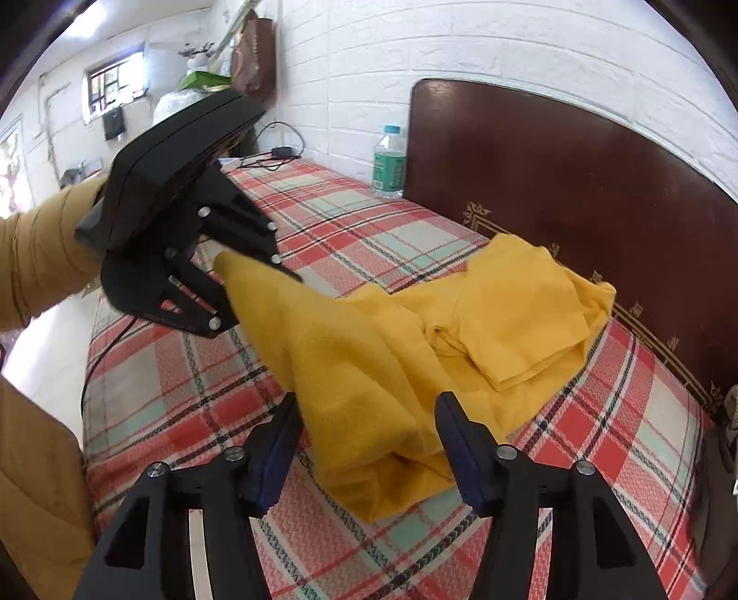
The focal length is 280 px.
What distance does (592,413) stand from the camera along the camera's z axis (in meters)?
0.182

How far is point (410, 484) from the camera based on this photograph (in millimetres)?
135

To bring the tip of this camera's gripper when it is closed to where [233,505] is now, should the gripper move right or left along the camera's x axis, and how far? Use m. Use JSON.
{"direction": "left", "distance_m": 0.035}

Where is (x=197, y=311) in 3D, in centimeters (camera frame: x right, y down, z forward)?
(-9.4, -0.4, 13.6)

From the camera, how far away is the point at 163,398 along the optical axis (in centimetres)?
18.7

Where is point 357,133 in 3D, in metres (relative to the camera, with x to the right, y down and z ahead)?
(-0.025, -0.435, 0.567)

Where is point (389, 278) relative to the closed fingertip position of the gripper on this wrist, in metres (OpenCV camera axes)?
(0.023, -0.080, 0.181)

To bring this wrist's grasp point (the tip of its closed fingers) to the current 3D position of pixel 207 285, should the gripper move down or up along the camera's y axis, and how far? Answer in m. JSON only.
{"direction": "up", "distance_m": 0.054}

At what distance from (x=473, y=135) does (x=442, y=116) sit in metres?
0.071

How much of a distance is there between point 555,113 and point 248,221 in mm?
393

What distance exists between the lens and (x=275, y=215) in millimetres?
436

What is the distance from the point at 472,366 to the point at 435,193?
0.373m

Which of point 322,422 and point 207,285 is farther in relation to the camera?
point 207,285

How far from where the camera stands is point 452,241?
1.231ft

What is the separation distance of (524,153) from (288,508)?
0.473 m

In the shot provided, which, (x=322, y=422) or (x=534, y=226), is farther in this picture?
(x=534, y=226)

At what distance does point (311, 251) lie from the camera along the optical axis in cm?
35.0

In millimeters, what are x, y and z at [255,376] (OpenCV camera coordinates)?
(-90, 46, 211)

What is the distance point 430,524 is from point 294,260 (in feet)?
1.009

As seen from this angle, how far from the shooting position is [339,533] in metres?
0.134

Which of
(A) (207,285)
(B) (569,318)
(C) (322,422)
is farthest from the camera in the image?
(B) (569,318)

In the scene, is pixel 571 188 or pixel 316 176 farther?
pixel 316 176

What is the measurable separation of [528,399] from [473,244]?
0.249 meters

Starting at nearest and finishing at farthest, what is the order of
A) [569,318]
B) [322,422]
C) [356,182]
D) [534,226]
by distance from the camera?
[322,422] → [569,318] → [534,226] → [356,182]

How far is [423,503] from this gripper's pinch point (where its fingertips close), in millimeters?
88

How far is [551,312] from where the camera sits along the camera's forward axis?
0.204 metres

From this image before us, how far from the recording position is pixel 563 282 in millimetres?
201
